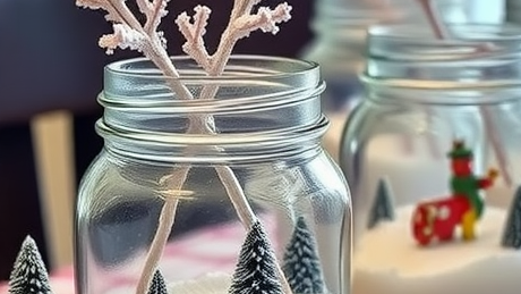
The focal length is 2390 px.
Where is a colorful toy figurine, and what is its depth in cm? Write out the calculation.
Position in the image: (455, 203)
Opposite edges: (427, 244), (472, 153)
Size in pixels = sqrt((472 - 427)^2 + (244 - 153)^2) = 102 px
Physical size: about 4.1 cm
Distance = focal length * physical size / size in pixels = 2390 * 4.1 / 102 = 96.1 cm
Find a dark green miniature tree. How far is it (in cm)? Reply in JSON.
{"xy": [255, 283], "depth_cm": 81.6}
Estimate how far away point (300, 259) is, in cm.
85.7
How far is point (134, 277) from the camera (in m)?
0.83
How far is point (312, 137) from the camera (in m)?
0.84
